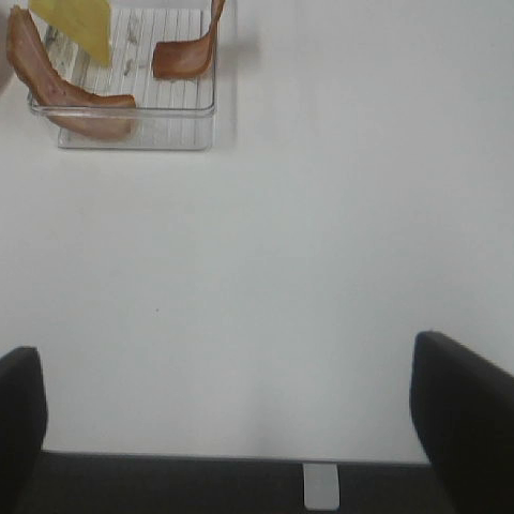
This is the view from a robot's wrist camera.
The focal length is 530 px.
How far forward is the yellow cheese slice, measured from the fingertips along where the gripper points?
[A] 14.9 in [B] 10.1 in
[A] 14.9 in
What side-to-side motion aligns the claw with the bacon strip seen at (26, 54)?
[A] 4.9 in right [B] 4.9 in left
[B] 4.9 in left
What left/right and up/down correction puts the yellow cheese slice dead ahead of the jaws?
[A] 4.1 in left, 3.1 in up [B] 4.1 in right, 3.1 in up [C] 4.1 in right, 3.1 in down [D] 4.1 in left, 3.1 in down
[A] 4.1 in left, 3.1 in up
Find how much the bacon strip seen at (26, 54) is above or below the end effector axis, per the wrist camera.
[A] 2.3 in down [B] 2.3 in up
[B] 2.3 in up
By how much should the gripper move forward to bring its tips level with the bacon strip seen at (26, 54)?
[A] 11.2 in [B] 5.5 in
[A] 11.2 in
